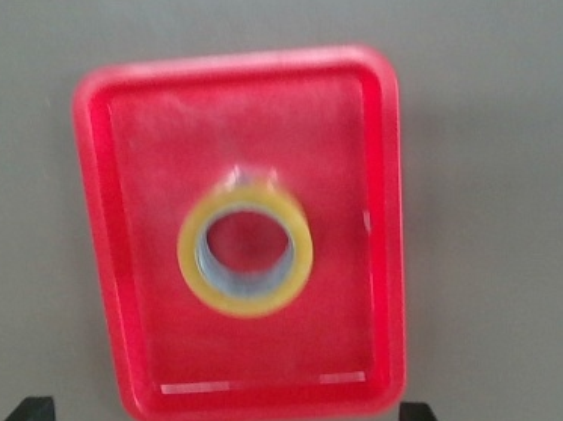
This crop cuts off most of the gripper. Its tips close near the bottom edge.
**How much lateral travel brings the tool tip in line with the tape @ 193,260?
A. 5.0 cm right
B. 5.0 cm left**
B.

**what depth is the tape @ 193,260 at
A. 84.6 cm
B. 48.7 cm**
B.

